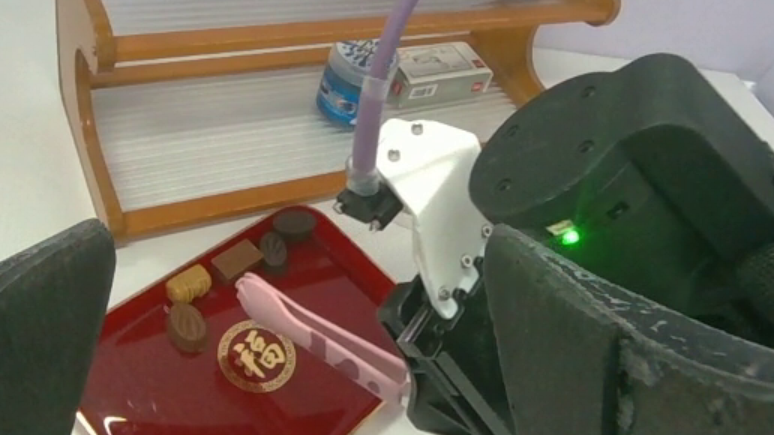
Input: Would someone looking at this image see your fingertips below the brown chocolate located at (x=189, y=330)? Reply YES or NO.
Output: NO
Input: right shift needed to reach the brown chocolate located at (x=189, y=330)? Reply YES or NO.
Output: NO
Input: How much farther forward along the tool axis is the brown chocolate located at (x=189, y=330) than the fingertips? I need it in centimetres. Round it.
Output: 11 centimetres
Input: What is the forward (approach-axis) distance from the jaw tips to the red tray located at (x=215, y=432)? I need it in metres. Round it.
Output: 0.04 metres
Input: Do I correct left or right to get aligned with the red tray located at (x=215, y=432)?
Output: Left
